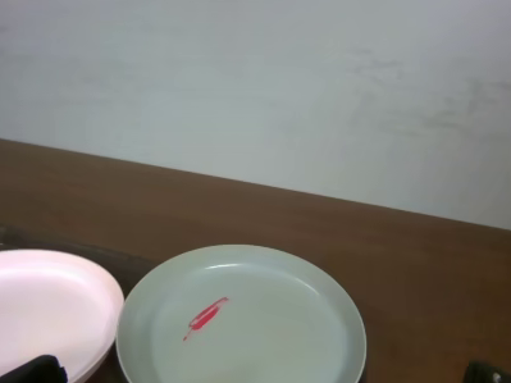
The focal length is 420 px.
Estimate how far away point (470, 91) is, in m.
0.53
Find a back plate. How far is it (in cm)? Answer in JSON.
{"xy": [237, 343], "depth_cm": 32.8}
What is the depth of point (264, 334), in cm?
33.9
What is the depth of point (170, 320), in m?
0.34
